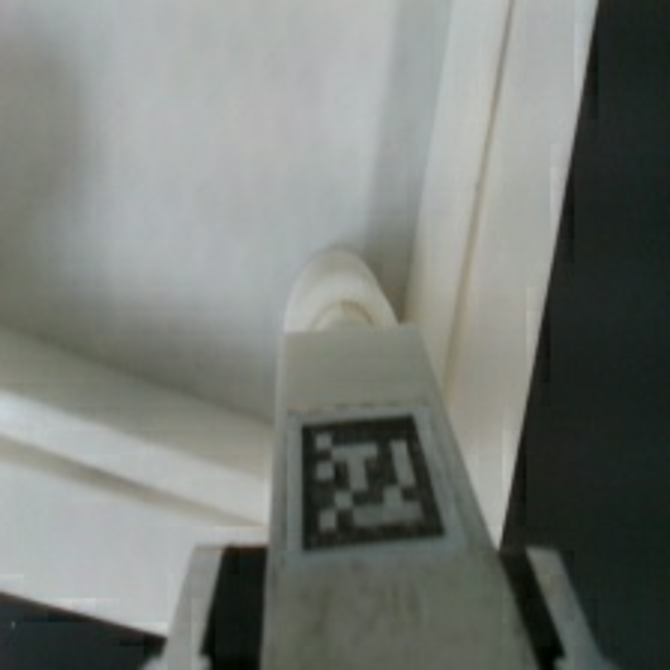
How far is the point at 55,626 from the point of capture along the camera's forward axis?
149 millimetres

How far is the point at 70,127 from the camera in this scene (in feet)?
0.43

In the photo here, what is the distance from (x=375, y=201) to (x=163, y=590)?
0.277 feet

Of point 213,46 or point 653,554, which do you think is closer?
point 213,46

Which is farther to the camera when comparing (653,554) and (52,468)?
(653,554)

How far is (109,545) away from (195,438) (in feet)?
0.09

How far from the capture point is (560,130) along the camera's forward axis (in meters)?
0.12

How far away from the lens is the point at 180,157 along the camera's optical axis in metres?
0.13

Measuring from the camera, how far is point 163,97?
0.432 feet

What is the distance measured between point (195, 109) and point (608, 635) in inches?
6.78

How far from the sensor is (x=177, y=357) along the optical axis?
5.55 inches

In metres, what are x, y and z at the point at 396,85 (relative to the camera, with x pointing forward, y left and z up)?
(0.137, -0.016, 0.040)

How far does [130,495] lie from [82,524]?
1.3 cm

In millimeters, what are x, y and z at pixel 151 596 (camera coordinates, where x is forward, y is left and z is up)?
(124, 49, -39)

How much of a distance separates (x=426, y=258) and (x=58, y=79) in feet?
0.34

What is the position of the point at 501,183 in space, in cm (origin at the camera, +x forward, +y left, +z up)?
(11.7, -4.0, 2.0)

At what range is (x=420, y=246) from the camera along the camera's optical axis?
0.451 ft

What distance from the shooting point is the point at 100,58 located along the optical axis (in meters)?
0.13

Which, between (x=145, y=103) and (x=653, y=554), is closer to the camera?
(x=145, y=103)

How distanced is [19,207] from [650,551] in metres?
0.21

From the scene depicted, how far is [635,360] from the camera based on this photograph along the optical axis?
0.518ft
